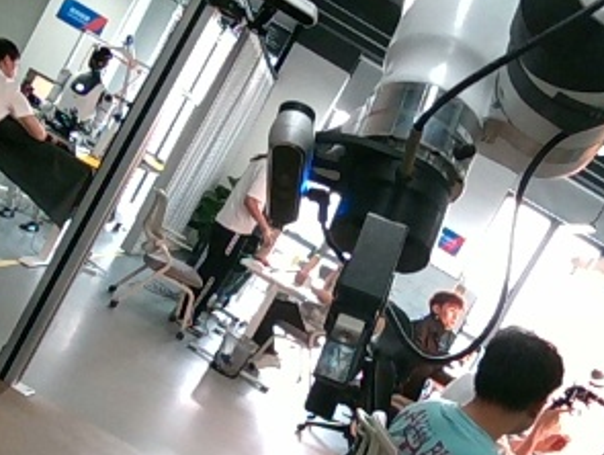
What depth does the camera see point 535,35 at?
20.0 inches.
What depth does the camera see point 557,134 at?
21.7 inches.
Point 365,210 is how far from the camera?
20.8 inches.
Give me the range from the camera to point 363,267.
19.1 inches.
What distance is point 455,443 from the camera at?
70.0 inches.
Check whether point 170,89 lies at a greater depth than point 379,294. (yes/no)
Yes.
